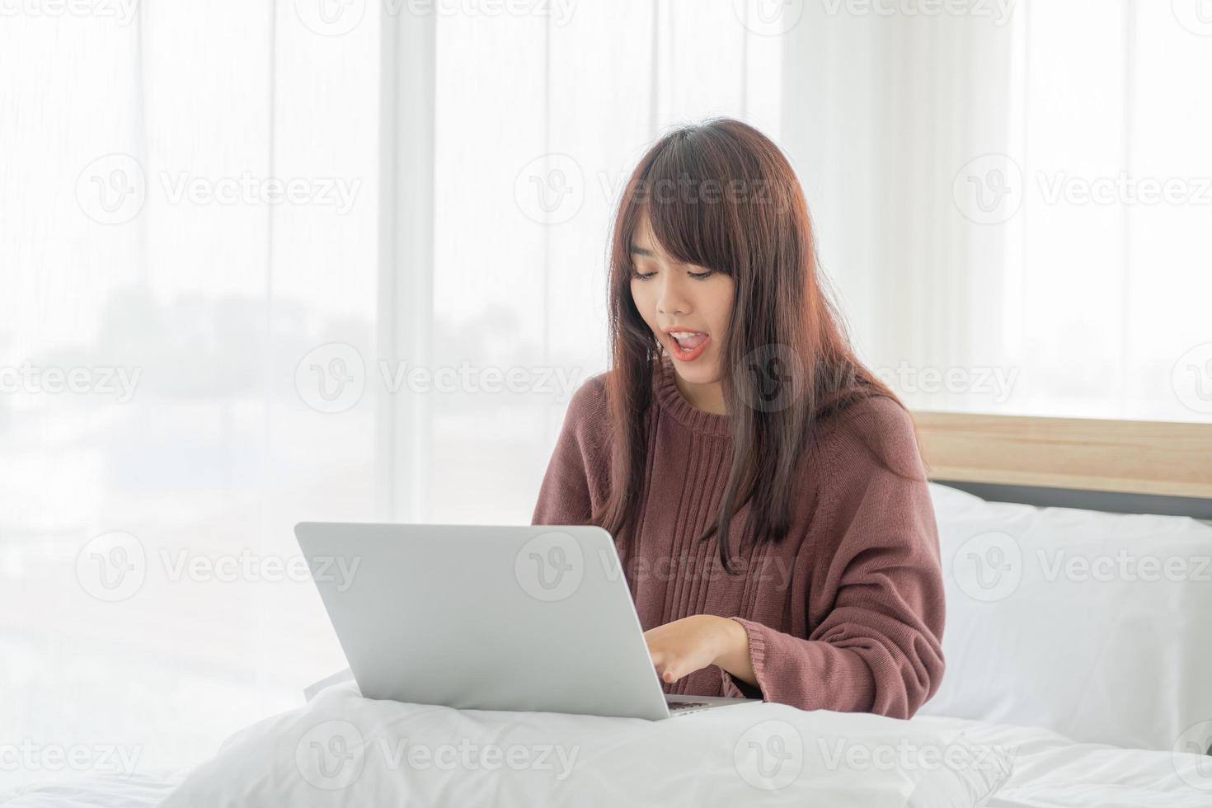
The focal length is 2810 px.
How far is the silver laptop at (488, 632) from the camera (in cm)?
228.3
